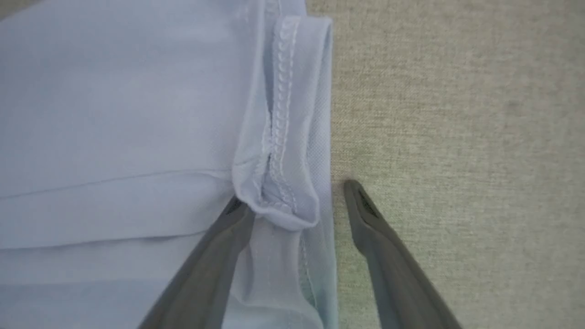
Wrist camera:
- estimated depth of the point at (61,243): 11 cm
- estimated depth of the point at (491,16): 9 cm
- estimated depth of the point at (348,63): 9 cm
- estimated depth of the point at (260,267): 11 cm
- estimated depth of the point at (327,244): 10 cm
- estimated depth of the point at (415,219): 10 cm
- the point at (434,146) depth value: 10 cm
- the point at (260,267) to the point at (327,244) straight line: 3 cm
